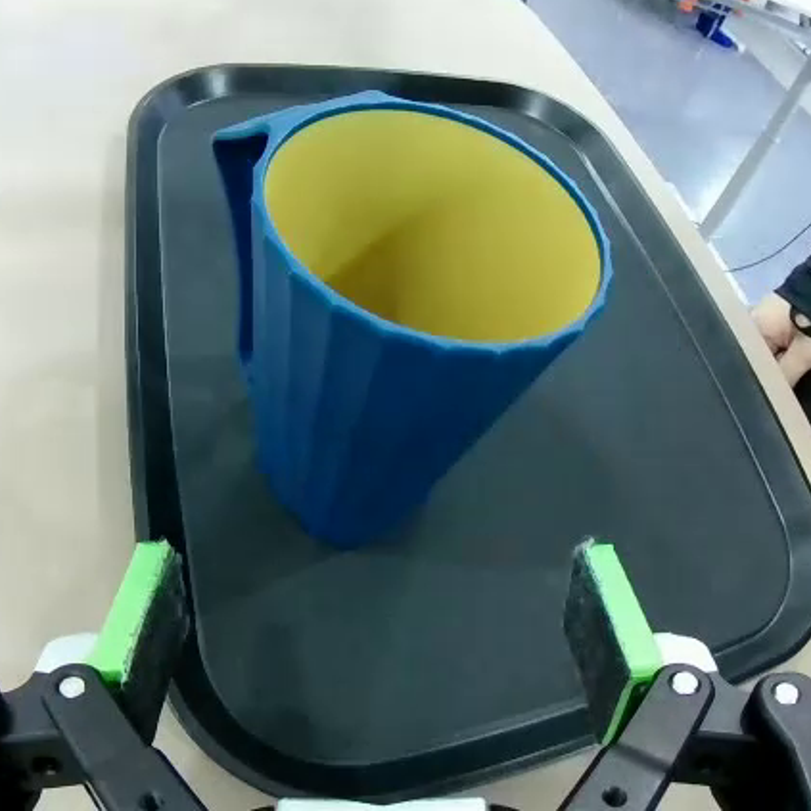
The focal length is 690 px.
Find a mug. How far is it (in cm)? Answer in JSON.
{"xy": [409, 332], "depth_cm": 12.6}
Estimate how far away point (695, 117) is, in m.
2.459
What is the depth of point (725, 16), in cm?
309.9
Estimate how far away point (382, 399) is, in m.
0.143
